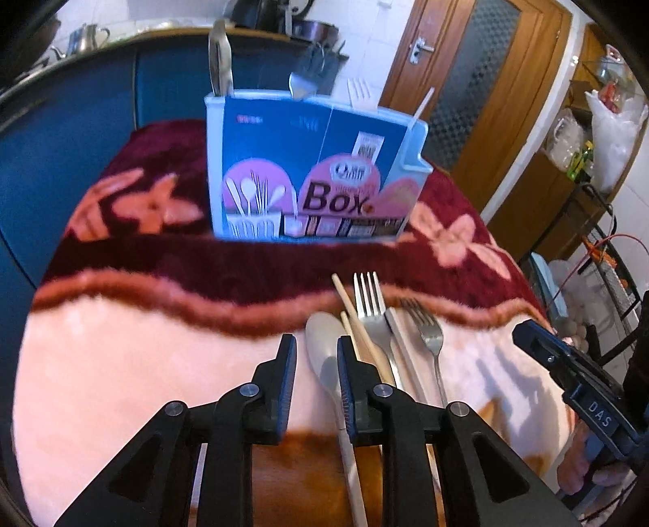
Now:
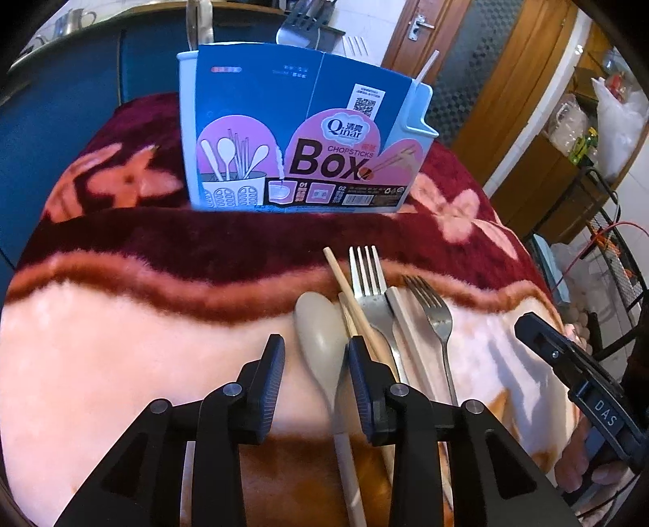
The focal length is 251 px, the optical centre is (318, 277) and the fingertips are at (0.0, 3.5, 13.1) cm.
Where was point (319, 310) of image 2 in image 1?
[327, 327]
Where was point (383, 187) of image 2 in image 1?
[383, 220]
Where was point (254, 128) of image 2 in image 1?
[272, 170]
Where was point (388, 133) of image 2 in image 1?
[387, 173]
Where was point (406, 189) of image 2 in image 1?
[404, 220]
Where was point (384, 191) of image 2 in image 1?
[384, 223]
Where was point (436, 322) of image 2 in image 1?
[428, 338]
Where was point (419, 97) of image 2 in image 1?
[415, 136]
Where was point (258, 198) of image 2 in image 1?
[274, 230]
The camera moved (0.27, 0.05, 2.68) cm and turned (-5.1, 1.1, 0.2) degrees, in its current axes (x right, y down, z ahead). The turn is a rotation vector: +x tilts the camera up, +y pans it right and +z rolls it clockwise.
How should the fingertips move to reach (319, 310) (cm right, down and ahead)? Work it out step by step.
Same point in image 1: (327, 327)
Lens distortion: small
With the camera's turn undone = (327, 327) rotated by (5.1, -1.1, -0.2) degrees = (322, 304)
Parallax in y = 304 - 310 = -6 px, too small to triangulate
Estimated depth ≈ 13.0 cm
Right of the camera = (x - centre x) × depth / focal length = (319 - 318) × 13.0 / 251 = 0.1 cm
Down from the camera = (y - centre y) × depth / focal length = (310 - 277) × 13.0 / 251 = 1.7 cm
Offset = (right, down, depth) - fingertips = (0.1, 1.7, 13.0) - (0.0, 3.5, 13.1) = (0.1, -1.8, -0.1) cm
Between the fingers? maybe
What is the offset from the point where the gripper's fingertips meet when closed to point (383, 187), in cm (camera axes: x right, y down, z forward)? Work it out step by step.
Same point in image 1: (383, 220)
Lens distortion: small
With the camera's turn undone = (383, 220) rotated by (5.1, -1.1, -0.2) degrees = (379, 196)
Parallax in y = 196 - 187 = 9 px, too small to triangulate
Estimated depth ≈ 18.6 cm
Right of the camera ≈ 5.1 cm
Down from the camera ≈ -7.1 cm
Offset = (right, down, depth) - fingertips = (5.1, -7.1, 18.6) - (0.0, 3.5, 13.1) = (5.1, -10.6, 5.5) cm
Between the fingers? no
